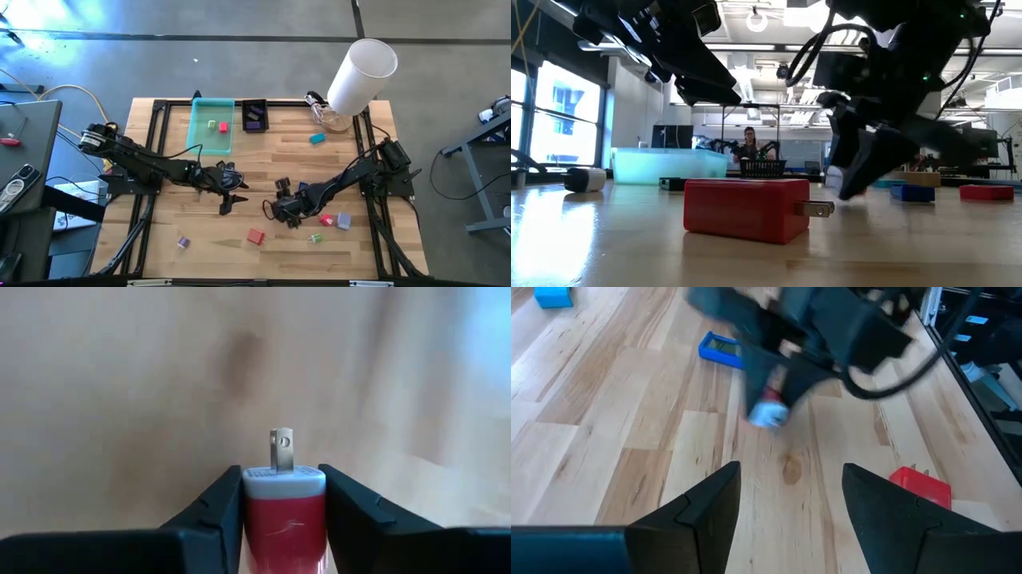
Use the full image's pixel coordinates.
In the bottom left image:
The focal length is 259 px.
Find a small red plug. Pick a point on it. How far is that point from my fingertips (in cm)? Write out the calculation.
Where the fingertips would meet: at (285, 474), depth ~ 10.9 cm
Small red plug: at (285, 519), depth ~ 8.3 cm
Ahead = object depth - fingertip depth = 8.3 - 10.9 = -2.6 cm
Right of the fingertips ~ -0.3 cm
Down from the fingertips ~ 1.0 cm
Total distance = sqrt(ahead**2 + right**2 + down**2) = sqrt((-2.6)**2 + (-0.3)**2 + 1.0**2) = 2.8 cm
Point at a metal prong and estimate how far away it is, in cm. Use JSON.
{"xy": [281, 449], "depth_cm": 9.2}
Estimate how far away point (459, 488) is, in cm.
18.3
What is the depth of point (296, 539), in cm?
8.4
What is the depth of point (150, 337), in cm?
10.6
